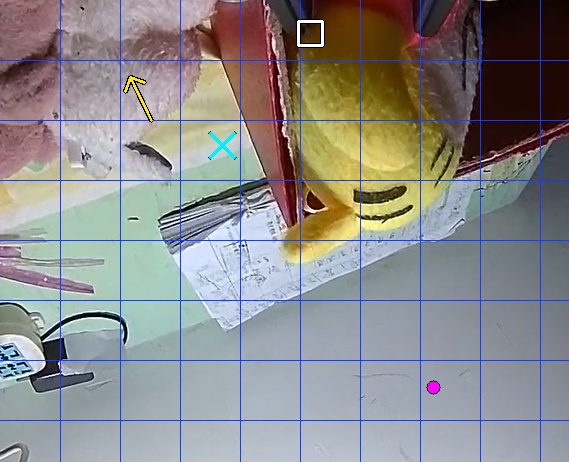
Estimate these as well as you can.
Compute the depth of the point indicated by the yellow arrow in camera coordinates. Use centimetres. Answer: 22.7
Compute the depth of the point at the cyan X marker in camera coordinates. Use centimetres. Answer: 40.4
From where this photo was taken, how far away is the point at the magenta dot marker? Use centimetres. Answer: 60.3
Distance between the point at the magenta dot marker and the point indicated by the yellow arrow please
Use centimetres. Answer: 49.4
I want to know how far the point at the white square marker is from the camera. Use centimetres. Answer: 13.2
